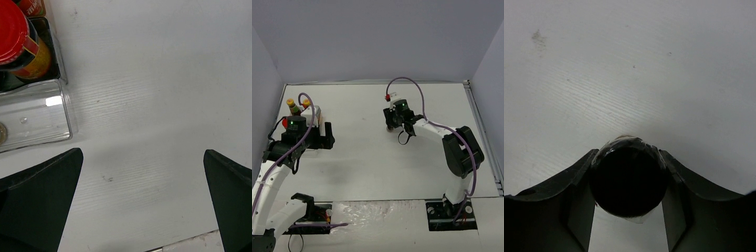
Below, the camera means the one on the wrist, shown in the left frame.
Test item: indicate whether the red-lidded jar at 5,31 is located left or right of the gripper. Format: JSON
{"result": "left"}
How far must I push the gripper forward so the fingertips line up with the red-lidded jar at 5,31 (centimeters)? Format: JSON
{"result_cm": 10.3}
